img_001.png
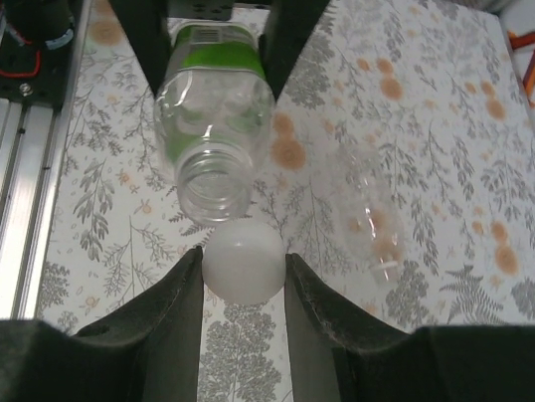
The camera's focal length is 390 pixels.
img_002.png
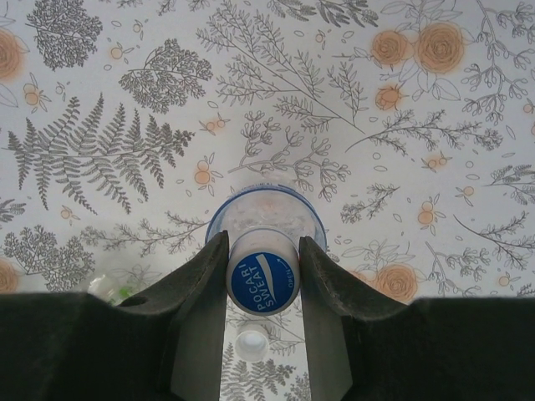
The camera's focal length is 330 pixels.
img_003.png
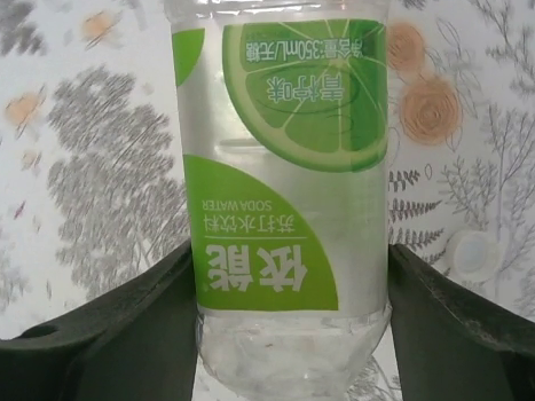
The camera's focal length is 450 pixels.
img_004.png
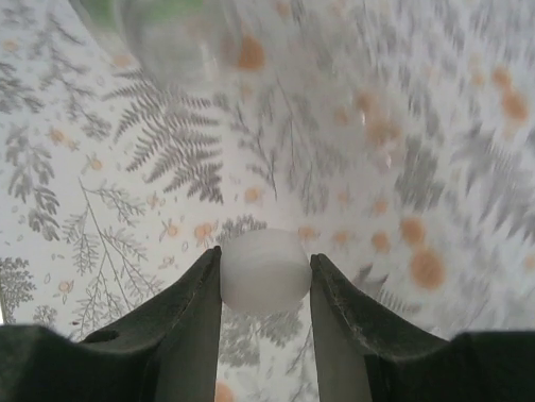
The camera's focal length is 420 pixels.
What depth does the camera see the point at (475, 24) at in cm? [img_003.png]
Estimated at 26.1 cm.
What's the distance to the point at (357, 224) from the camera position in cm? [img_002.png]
It's 28.5 cm away.
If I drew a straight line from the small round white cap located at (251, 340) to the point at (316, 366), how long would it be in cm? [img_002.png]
That's roughly 22.5 cm.
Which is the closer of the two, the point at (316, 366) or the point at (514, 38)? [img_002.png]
The point at (316, 366) is closer to the camera.
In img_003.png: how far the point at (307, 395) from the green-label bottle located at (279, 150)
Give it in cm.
~6.6 cm
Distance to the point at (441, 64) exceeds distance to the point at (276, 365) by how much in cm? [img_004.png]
My estimate is 14.3 cm.
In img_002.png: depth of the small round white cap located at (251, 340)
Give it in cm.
Around 30.1 cm.
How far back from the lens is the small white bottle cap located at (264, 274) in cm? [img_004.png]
Roughly 14.0 cm from the viewpoint.
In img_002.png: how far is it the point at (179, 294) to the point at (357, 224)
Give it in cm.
I'd say 22.8 cm.
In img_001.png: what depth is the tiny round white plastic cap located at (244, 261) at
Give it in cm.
13.9 cm, roughly.
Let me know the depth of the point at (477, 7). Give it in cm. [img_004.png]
Roughly 54.5 cm from the viewpoint.
